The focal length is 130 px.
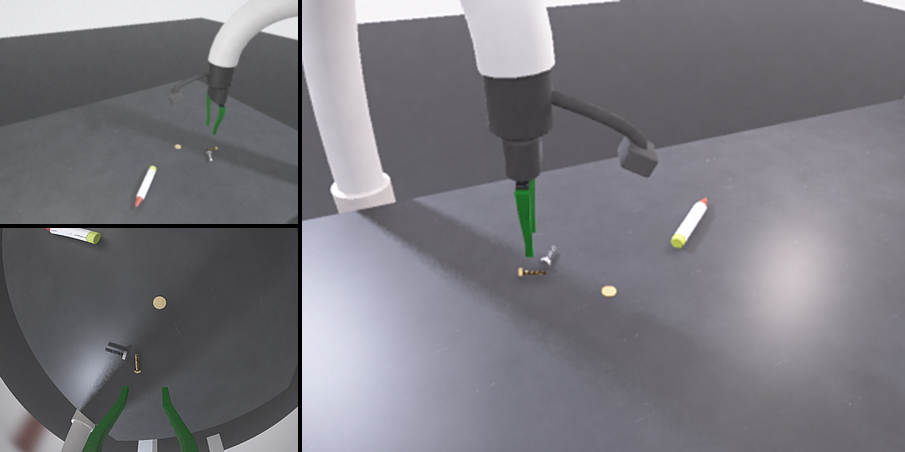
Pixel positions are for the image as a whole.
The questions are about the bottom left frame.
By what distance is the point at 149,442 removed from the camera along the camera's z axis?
47.80 inches

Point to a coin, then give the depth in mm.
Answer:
(159,302), 171 mm

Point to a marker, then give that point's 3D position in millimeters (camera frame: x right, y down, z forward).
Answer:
(75, 233), at (-110, -158, 113)

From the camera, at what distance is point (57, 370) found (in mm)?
244

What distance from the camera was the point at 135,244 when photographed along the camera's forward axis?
13.8cm

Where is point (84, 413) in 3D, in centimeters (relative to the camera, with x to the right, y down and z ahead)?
(-20.7, 22.9, 31.4)

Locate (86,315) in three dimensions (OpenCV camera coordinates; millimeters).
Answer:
(-103, -40, 186)

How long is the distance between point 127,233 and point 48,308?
0.192 m

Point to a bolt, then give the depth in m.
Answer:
[117, 352], 0.201 m

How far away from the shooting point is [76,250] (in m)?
0.140

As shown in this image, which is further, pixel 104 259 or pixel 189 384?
pixel 189 384

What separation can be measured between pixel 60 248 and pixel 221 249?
26.0 cm

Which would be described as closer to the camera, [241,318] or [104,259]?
[104,259]

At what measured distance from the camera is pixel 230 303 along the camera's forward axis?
16.3 centimetres

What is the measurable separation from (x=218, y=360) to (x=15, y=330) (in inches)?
74.89

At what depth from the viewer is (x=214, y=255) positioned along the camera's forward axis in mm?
135

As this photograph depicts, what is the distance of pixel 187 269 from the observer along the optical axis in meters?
0.150

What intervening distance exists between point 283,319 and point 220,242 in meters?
0.216

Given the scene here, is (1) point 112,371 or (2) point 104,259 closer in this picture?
(2) point 104,259

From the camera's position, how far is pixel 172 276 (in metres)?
0.156
